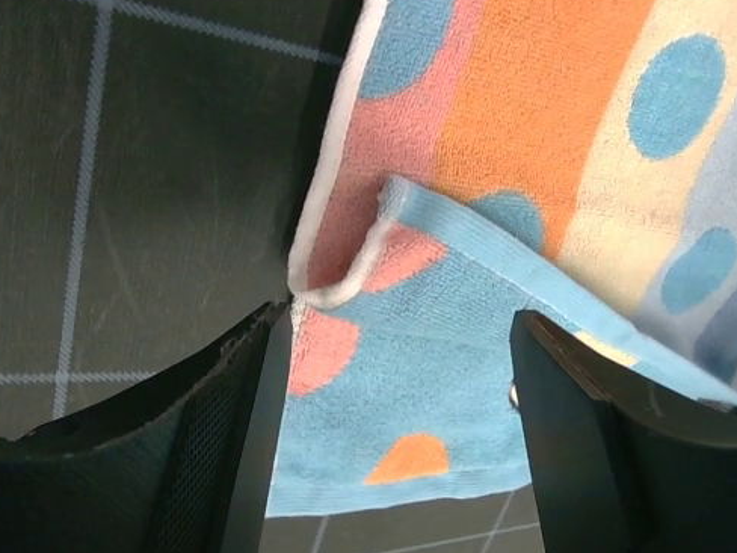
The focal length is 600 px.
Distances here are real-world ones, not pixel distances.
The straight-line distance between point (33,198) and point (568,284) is 17 centimetres.
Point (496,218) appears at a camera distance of 20 centimetres.
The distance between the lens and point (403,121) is 17 centimetres.
